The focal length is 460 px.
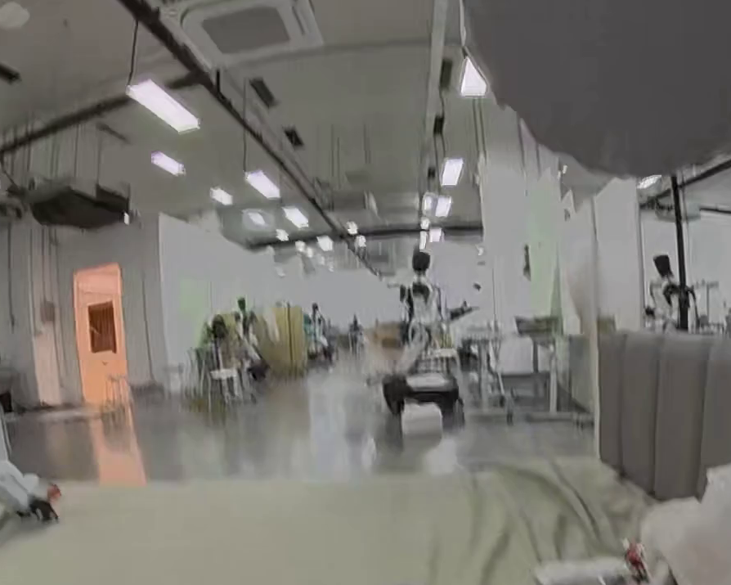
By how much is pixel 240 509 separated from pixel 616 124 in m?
1.362

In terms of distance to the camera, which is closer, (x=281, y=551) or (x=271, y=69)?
(x=281, y=551)

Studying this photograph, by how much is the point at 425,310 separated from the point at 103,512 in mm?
3588

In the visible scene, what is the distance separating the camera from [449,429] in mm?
3613

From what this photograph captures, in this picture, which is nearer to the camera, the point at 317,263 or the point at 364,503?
the point at 364,503

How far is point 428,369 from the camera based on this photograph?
189.27 inches

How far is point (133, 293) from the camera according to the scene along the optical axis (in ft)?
23.765

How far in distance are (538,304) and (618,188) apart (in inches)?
65.66

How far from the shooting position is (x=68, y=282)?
7.062 meters

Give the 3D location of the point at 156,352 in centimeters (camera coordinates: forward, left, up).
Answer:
(710.2, 341.2, -83.5)

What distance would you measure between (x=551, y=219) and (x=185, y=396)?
18.355ft

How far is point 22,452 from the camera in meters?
3.862

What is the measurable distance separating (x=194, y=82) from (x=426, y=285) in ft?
11.054

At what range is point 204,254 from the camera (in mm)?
7668

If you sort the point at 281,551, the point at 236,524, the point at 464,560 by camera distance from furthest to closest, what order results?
the point at 236,524 → the point at 281,551 → the point at 464,560

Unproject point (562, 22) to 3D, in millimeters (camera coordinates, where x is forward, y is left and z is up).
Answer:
(1000, -466, 706)

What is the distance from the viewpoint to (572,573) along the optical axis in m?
0.546

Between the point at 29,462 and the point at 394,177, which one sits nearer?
the point at 29,462

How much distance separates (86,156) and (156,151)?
131.0 cm

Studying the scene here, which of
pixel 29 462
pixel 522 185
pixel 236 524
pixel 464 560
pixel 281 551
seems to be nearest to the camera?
pixel 464 560

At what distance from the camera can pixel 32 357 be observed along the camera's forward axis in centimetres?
660.2

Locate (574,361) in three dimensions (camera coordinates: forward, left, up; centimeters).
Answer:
(400.7, -193.9, -57.0)

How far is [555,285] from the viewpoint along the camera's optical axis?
12.577 feet
